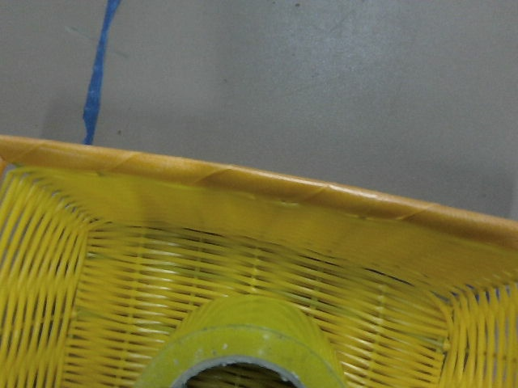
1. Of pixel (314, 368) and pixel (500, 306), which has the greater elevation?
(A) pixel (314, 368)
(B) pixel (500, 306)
(A)
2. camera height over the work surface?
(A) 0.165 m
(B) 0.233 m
(B)
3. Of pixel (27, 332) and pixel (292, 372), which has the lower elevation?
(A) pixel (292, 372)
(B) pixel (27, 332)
(B)
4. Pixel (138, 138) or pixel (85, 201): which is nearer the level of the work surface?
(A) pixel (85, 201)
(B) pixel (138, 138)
(B)
